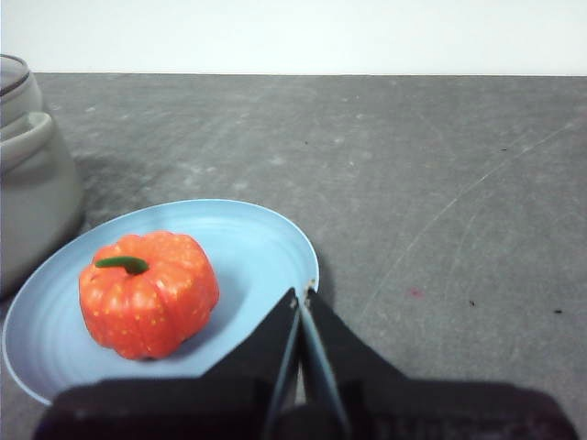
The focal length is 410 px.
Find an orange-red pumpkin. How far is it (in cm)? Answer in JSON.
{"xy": [147, 292], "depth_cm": 22.9}
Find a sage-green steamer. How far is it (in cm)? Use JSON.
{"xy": [27, 182], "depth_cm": 28.1}
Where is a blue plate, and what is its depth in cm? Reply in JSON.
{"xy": [257, 243], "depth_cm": 33.7}
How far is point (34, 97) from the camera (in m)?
0.31
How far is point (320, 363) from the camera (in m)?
0.09
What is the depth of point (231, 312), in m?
0.28
